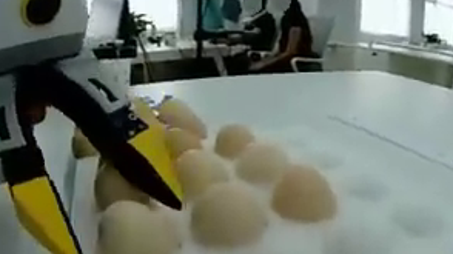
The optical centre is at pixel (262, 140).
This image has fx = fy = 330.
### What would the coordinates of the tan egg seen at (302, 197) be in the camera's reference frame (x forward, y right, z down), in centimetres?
(19.5, 2.3, 2.9)

